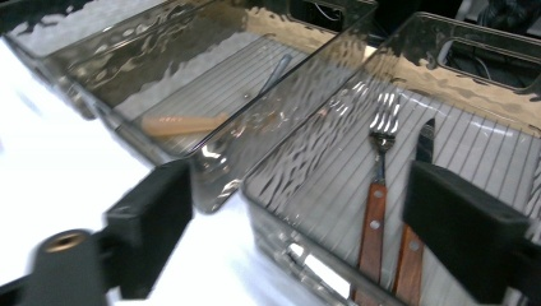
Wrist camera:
What's the camera depth reading for the knife @ (411, 263)? In cm, please. Return JSON. Answer: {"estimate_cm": 18}
Looking at this photo, what's the depth of the fork @ (377, 191)? In cm, please. Return JSON. Answer: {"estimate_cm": 22}
Can you tell me whether point (430, 144) or point (465, 247) is closer to the camera? Return JSON. Answer: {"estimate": "point (465, 247)"}
Point (73, 105) — depth? In cm, please. Return JSON. Answer: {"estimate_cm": 29}
What's the camera depth reading for point (41, 66)? In cm, please. Return JSON. Answer: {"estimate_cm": 25}
What's farther from the viewpoint: point (235, 293) or point (535, 111)? Return JSON. Answer: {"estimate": "point (535, 111)"}
the camera and point (241, 144) less than 10 cm apart? Return JSON. Answer: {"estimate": false}
